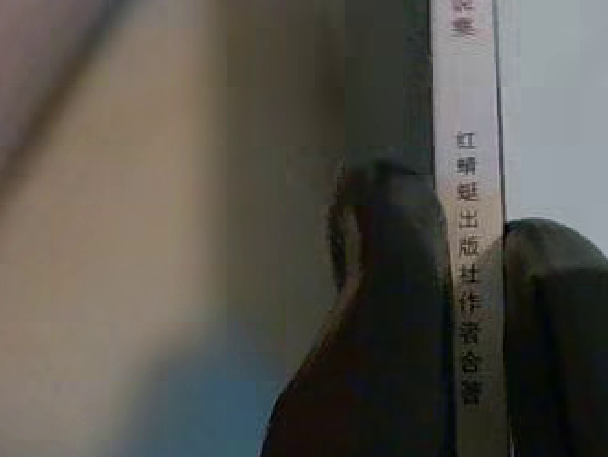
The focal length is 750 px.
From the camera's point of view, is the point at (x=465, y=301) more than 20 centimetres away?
no
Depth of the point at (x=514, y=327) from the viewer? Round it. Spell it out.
eight centimetres
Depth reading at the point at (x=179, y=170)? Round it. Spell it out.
twenty centimetres
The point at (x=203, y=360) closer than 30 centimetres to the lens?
yes
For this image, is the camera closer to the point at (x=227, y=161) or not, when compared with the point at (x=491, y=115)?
no
